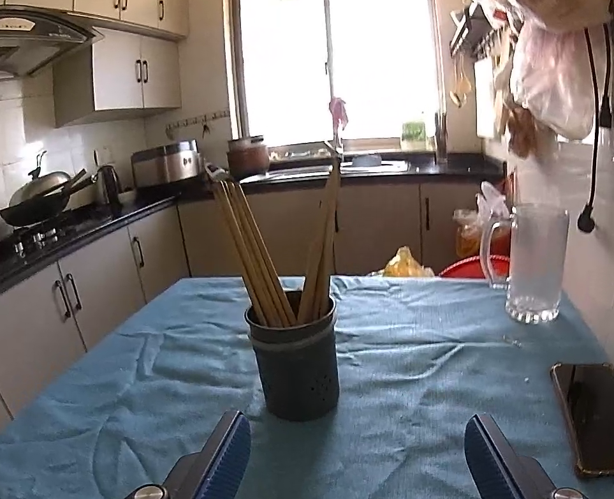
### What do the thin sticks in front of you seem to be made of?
They seem to be made of wood or bamboo.

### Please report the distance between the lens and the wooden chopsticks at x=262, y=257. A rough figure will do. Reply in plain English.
Along the camera's viewing axis, the wooden chopsticks at x=262, y=257 are 379 mm out.

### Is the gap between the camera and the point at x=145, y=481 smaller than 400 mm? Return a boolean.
True

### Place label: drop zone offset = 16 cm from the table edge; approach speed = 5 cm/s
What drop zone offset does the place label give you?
16 cm from the table edge

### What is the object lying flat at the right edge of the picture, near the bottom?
It is a dark smartphone lying on the table.

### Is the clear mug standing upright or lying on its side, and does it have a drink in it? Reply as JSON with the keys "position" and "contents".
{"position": "upright", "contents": "empty"}

